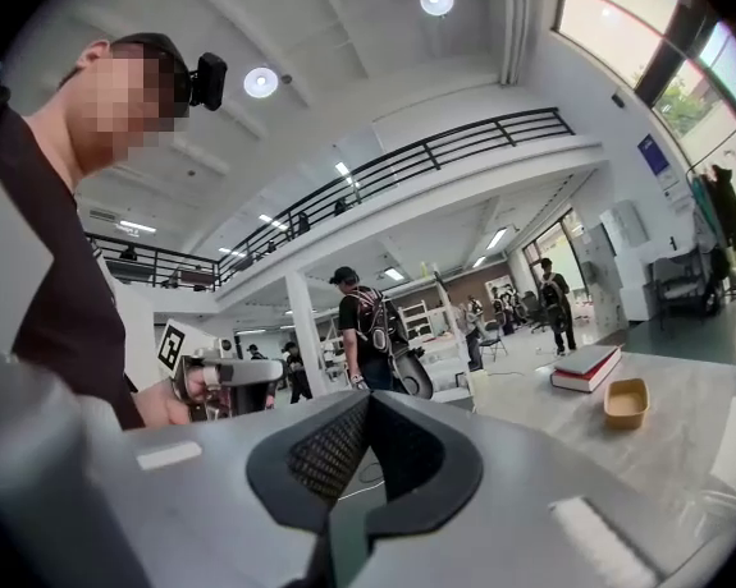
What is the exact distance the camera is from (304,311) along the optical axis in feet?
9.100

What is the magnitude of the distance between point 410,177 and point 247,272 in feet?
10.227

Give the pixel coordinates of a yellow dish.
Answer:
[625,403]

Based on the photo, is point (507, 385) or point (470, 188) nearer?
point (507, 385)

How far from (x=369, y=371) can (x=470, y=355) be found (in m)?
1.959

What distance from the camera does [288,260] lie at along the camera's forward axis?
2.926m

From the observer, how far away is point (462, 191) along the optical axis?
210.1 cm

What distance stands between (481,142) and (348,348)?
3.383 metres

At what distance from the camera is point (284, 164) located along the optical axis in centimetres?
366.3

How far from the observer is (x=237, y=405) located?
219 mm

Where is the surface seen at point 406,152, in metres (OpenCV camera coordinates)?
(0.593, -2.237, 2.617)

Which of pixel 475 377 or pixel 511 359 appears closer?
pixel 475 377

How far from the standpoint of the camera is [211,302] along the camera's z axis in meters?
3.640

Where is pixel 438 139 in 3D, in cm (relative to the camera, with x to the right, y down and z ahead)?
(108.2, -241.8, 243.7)

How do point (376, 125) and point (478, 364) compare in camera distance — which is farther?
point (376, 125)

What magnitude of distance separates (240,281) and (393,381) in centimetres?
327.3

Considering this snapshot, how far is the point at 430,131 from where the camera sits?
2.572 m

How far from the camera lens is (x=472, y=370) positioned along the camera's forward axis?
255.5 cm
